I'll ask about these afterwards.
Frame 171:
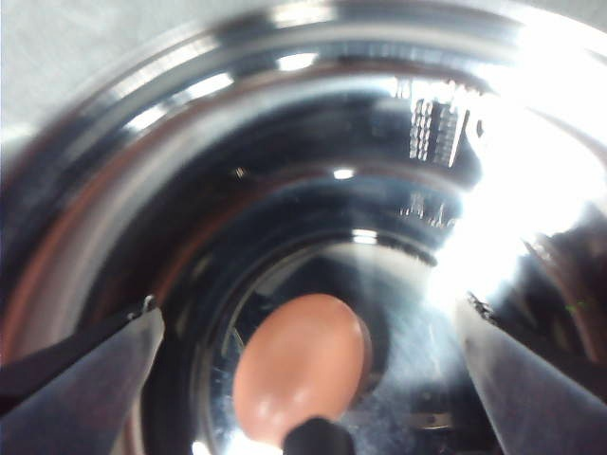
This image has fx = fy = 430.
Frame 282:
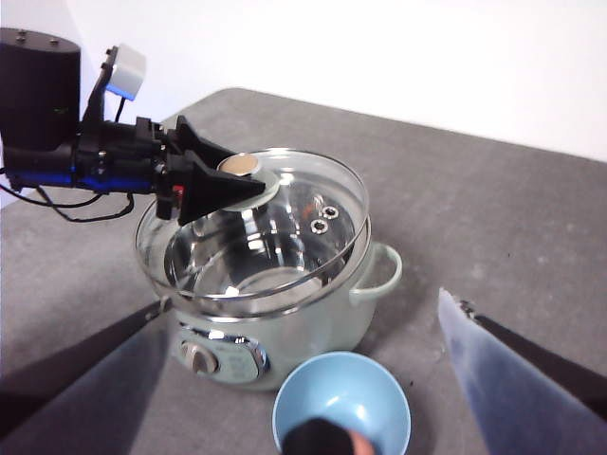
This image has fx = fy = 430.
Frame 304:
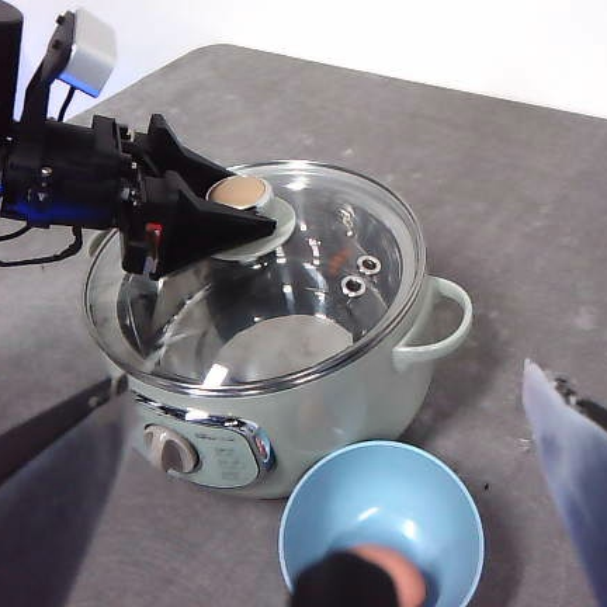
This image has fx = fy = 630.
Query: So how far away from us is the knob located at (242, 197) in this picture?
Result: 41.0 centimeters
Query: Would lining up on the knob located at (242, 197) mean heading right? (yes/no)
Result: no
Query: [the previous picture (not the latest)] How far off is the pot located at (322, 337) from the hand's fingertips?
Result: 28.2 centimeters
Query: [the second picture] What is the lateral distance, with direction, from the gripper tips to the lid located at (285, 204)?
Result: left 3.0 centimeters
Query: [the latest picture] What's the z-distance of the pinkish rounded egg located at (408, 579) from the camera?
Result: 38.0 centimeters
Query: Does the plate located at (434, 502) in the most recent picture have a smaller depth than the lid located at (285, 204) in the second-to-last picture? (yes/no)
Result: yes
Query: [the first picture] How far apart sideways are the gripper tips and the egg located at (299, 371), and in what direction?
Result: left 0.3 centimeters
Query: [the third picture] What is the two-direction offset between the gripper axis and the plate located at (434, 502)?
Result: right 6.5 centimeters; down 21.6 centimeters
